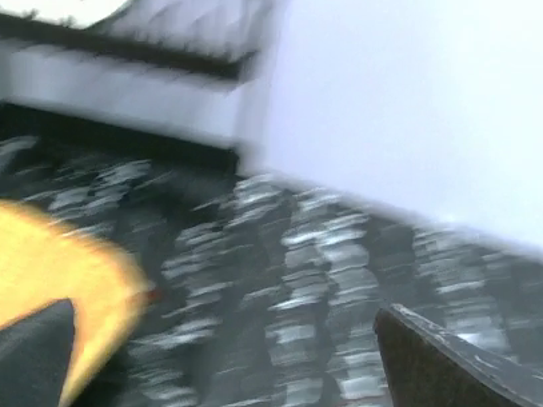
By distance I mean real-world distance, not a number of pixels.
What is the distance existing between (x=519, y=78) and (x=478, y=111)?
0.161 feet

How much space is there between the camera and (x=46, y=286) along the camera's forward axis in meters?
0.383

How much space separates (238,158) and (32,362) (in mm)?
468

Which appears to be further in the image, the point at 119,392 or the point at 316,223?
the point at 316,223

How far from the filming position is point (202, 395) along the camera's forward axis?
1.303 ft

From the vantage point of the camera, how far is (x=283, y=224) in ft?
1.958

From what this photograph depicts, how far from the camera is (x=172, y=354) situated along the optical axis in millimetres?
420

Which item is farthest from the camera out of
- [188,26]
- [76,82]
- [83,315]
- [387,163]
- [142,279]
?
[387,163]

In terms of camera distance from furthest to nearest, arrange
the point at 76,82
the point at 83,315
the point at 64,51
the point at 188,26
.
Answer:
the point at 76,82, the point at 188,26, the point at 83,315, the point at 64,51

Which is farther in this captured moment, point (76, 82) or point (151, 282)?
point (76, 82)

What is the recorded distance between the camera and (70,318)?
5.28 inches

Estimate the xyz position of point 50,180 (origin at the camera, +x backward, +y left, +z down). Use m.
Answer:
(-0.543, 0.237, -0.024)

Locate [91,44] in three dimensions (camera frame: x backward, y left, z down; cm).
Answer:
(-30.4, 10.5, -9.2)

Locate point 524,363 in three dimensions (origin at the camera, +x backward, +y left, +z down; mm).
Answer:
(-530, -257, 163)

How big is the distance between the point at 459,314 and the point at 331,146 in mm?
235

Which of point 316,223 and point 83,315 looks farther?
point 316,223

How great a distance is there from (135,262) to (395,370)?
388 millimetres

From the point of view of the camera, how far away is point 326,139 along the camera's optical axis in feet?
2.026

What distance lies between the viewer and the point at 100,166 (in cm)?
58.5

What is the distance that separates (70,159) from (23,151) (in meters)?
0.051

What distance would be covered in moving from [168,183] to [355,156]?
8.69 inches

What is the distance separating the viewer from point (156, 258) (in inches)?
19.70

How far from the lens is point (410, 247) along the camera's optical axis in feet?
2.076
